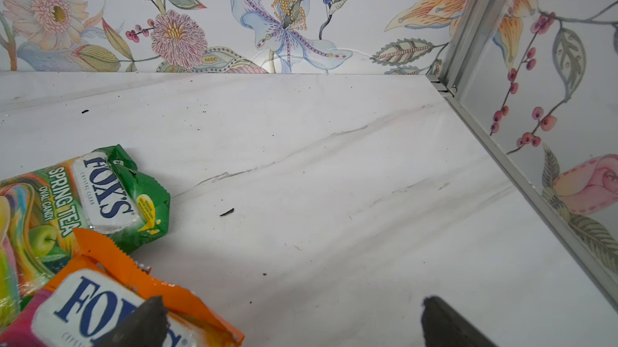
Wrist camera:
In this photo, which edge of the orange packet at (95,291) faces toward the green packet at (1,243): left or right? left
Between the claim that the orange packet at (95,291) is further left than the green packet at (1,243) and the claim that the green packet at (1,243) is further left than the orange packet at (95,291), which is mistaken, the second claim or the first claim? the first claim
